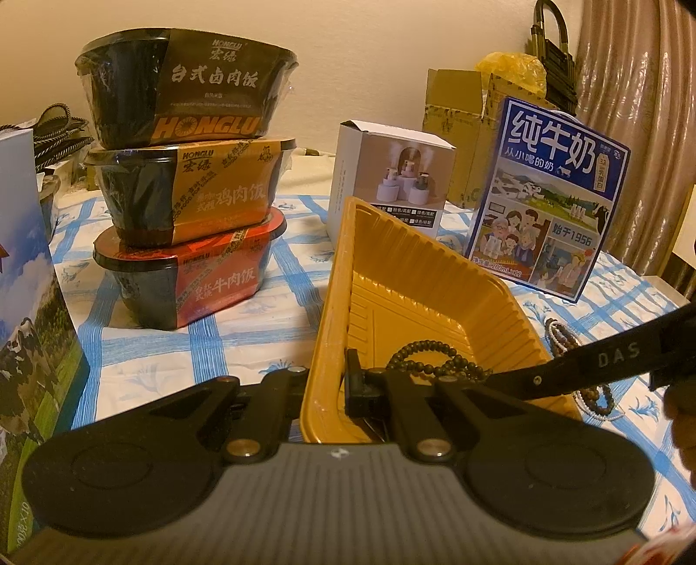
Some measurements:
**How much farther than the surface at (227, 128) is the surface at (434, 217) from the camera (meters)?**
About 0.189 metres.

**Say which is nearer to the lens: the yellow tray at (418, 278) or the surface at (172, 227).**
That's the surface at (172, 227).

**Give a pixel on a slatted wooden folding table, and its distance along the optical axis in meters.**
I don't see any slatted wooden folding table in this image.

